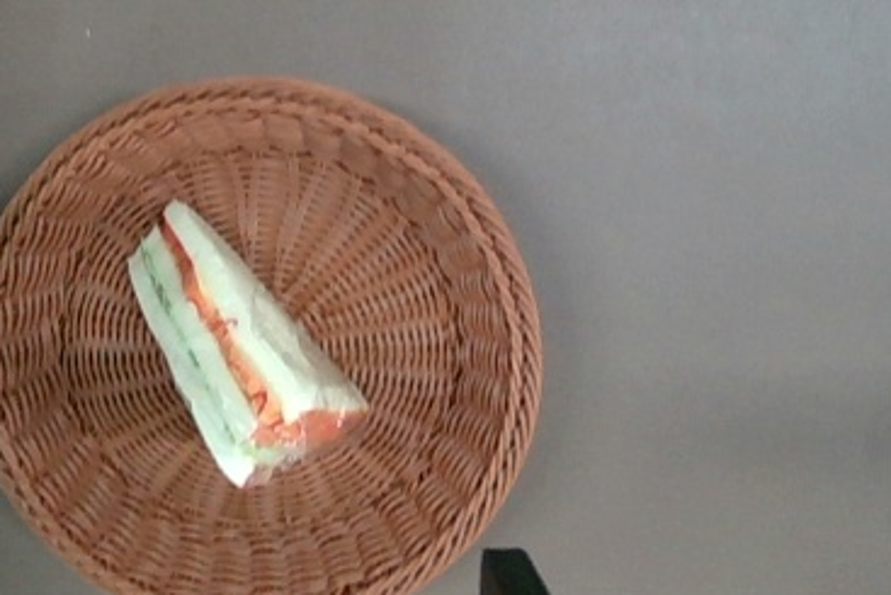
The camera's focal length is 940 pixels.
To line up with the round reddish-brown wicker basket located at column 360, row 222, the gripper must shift right.
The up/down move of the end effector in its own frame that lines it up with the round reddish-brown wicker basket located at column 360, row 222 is 8 mm up.
